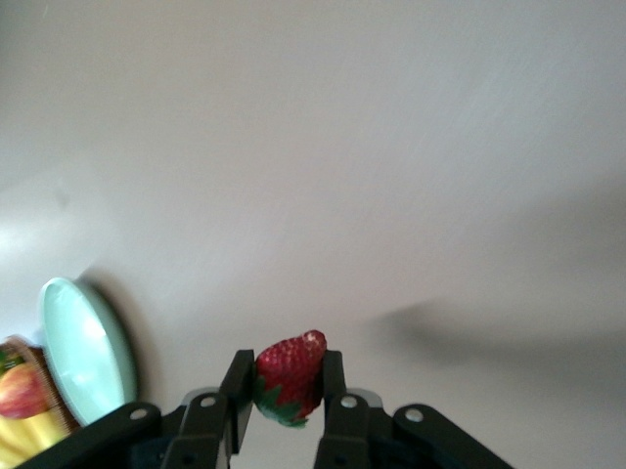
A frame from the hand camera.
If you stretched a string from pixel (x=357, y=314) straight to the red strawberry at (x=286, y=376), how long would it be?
Approx. 3.8 inches.
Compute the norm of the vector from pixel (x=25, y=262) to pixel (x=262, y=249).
Approx. 20.2 inches.
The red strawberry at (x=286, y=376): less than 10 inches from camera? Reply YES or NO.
YES.
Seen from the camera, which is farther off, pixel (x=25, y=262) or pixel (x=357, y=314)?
Pixel (x=25, y=262).
